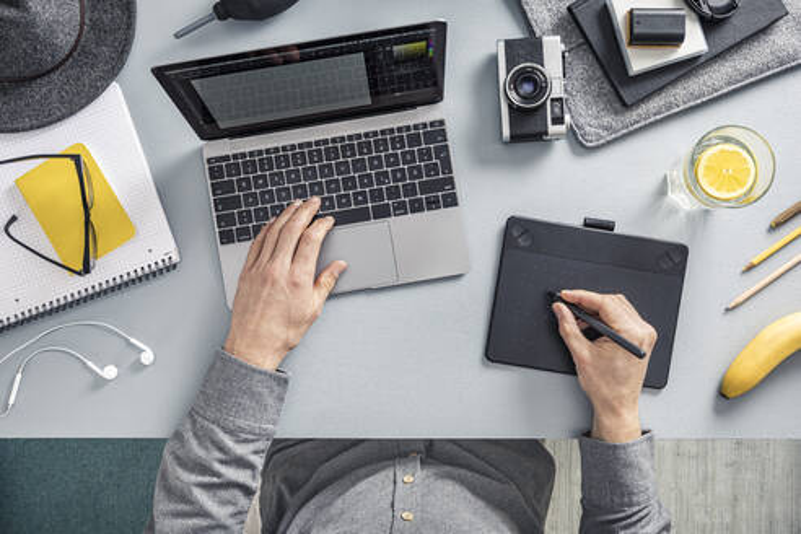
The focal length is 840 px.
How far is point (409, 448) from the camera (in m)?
1.048
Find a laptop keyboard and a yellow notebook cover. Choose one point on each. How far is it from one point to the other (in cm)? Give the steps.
Laptop keyboard: pixel (334, 179), depth ≈ 93.4 cm
Yellow notebook cover: pixel (69, 209), depth ≈ 93.6 cm
Difference across the image ≈ 29.8 cm
Depth difference = 93.6 − 93.4 = 0.2 cm
Distance = √(difference across the image² + depth difference²) = √(29.8² + 0.2²) = 29.8 cm
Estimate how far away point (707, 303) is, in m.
0.932
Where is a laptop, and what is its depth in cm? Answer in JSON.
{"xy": [332, 148], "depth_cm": 93.5}
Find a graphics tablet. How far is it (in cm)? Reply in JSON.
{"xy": [583, 271], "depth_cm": 92.8}
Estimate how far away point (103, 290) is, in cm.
95.0
